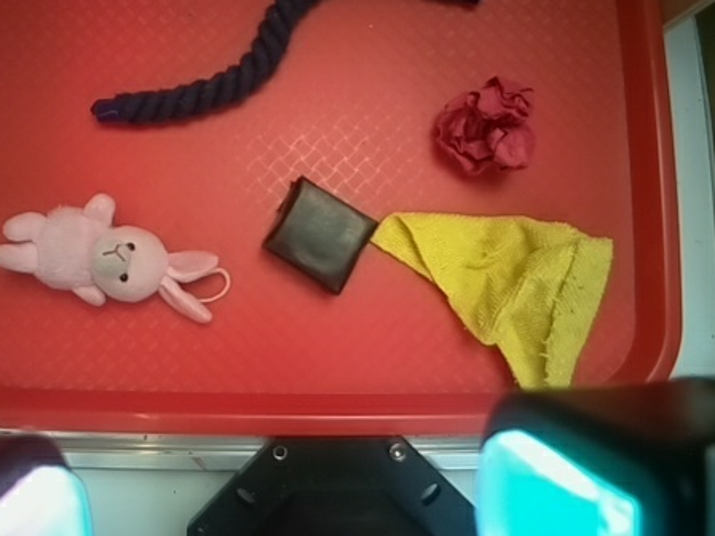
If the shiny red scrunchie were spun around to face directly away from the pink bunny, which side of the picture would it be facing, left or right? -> right
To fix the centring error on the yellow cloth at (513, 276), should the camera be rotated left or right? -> right
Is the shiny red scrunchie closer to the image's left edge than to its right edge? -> no
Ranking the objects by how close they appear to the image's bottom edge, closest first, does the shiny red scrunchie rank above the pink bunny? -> no
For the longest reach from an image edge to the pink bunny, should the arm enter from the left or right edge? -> right
